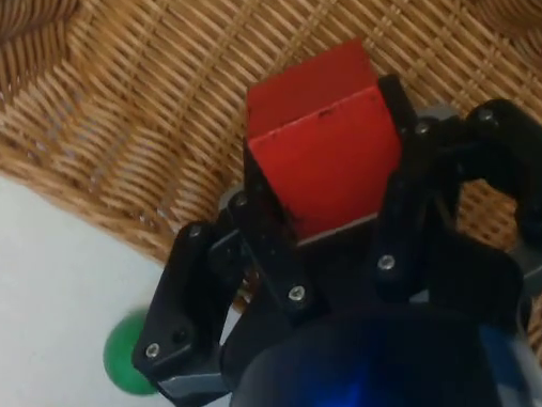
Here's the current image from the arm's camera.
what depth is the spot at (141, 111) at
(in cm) 29 cm
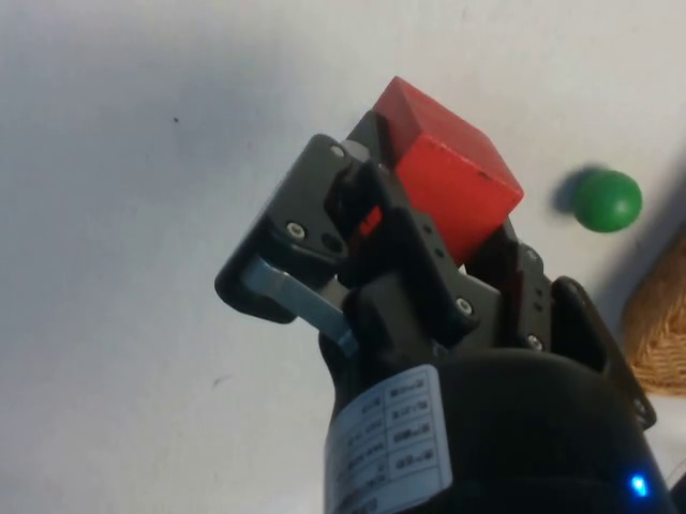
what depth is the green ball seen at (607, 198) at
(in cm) 43 cm
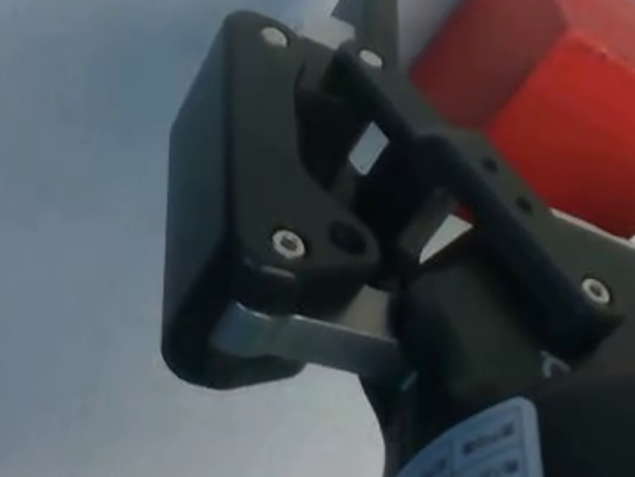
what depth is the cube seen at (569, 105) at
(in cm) 22 cm
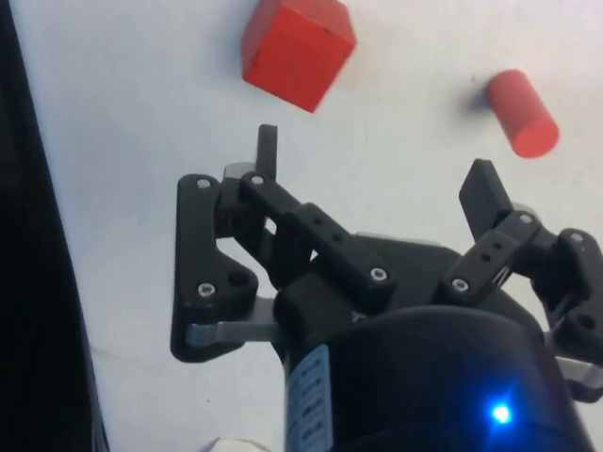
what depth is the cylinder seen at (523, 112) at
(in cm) 36 cm
